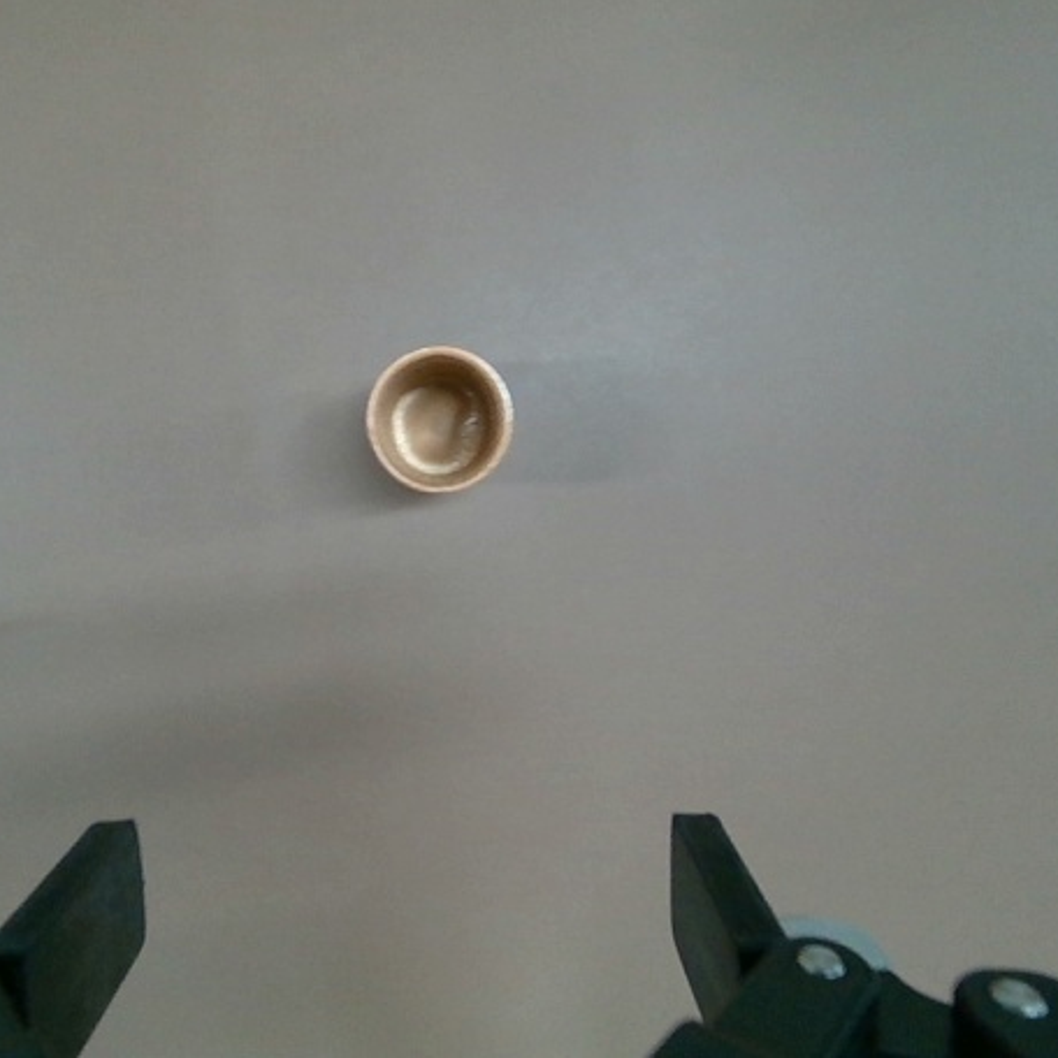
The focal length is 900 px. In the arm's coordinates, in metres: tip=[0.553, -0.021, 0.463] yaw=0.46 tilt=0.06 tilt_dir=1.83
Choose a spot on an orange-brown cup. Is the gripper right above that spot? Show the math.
Orange-brown cup: at (439, 418)
Going straight down, the gripper lands at: (438, 555)
Offset right in the image ≈ 0.003 m
Offset up in the image ≈ 0.093 m
Image right, in the arm's axes = (cos(yaw), sin(yaw)) = (cos(0.46), sin(0.46)) = (0.896, 0.444)
Image up, in the arm's axes = (-sin(yaw), cos(yaw)) = (-0.444, 0.896)
Move = offset right · image right + offset up · image up = 0.003 · (0.896, 0.444) + 0.093 · (-0.444, 0.896) = (-0.039, 0.085) m
New position = tip + move = (0.553, -0.021) + (-0.039, 0.085) = (0.514, 0.064) m
Distance to move = √((-0.039)² + 0.085²) = 0.094 m
Lined up (within 0.02 m)? 0.094 ≥ 0.02, so no
